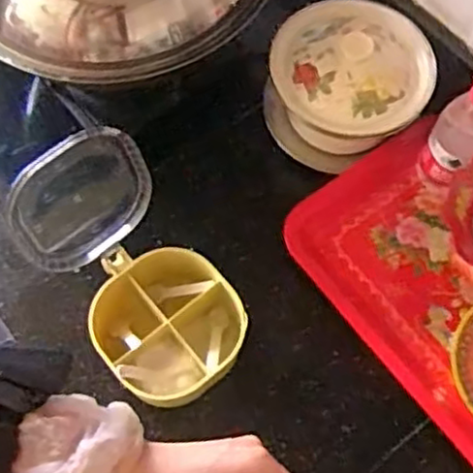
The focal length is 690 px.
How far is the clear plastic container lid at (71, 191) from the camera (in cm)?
65.2
